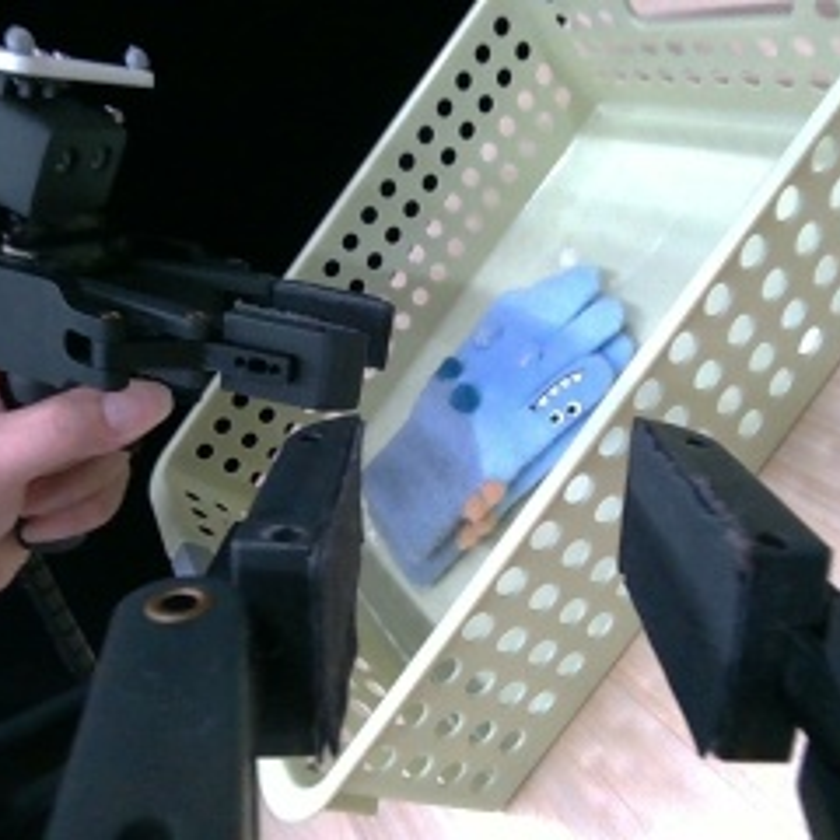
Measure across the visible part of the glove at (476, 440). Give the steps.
Actual size ≈ 13.8 cm
Edge pixels: (391, 551), (601, 280)
Size in pixels = √((601 − 391)² + (551 − 280)²) = 343 px
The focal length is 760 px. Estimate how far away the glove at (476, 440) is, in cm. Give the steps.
Depth = focal length × actual size / size in pixels = 760 × 13.8 / 343 = 30.6 cm
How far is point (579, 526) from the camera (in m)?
0.20
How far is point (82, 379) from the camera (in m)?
0.20
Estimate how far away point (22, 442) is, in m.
0.24
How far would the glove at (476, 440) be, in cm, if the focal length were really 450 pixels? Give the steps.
Depth = focal length × actual size / size in pixels = 450 × 13.8 / 343 = 18.1 cm
